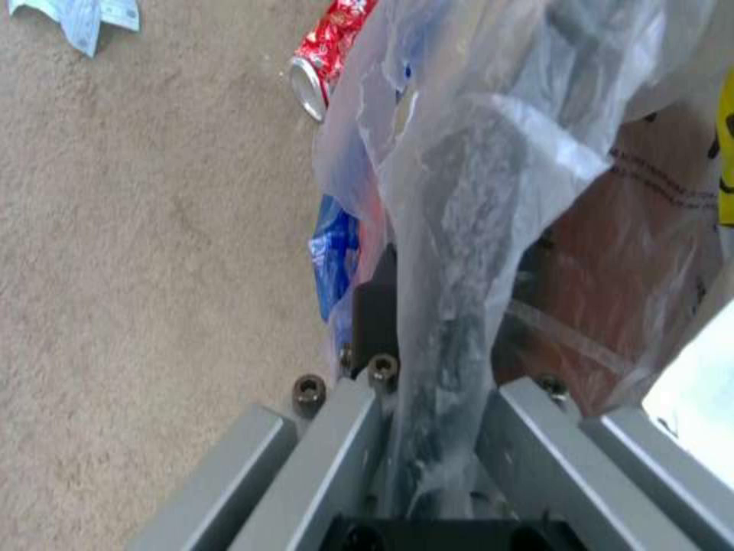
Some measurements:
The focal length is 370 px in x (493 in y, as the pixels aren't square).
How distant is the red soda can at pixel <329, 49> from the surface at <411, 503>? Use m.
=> 0.335 metres
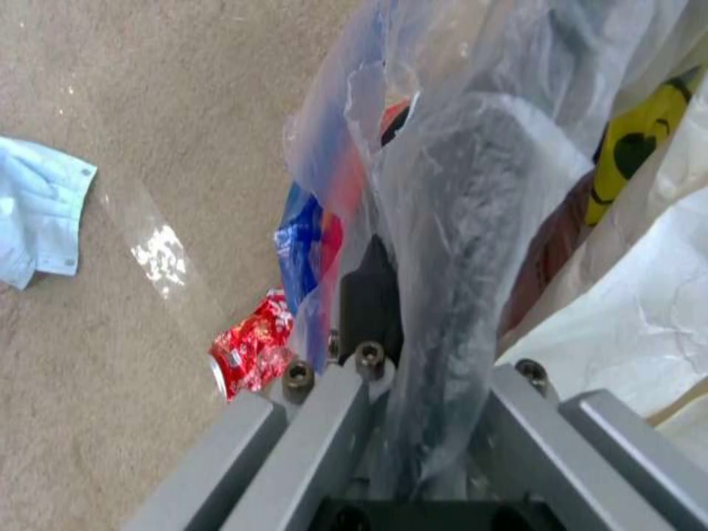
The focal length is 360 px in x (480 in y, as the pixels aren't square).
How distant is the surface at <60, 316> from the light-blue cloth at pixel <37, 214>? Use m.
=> 0.077 metres
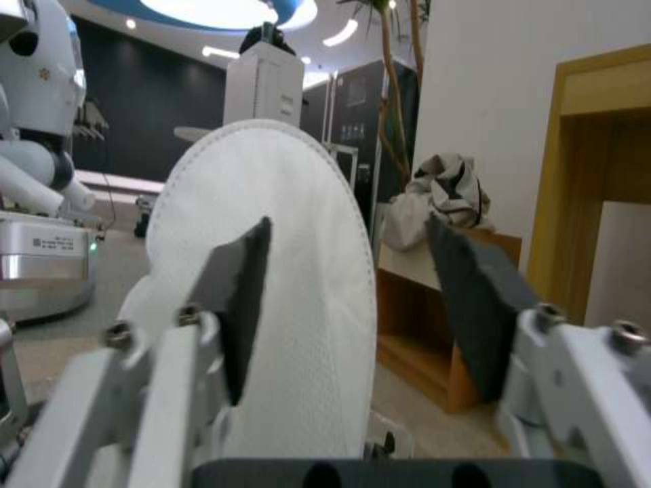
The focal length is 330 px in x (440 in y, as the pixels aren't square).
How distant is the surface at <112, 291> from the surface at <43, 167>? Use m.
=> 0.546 metres
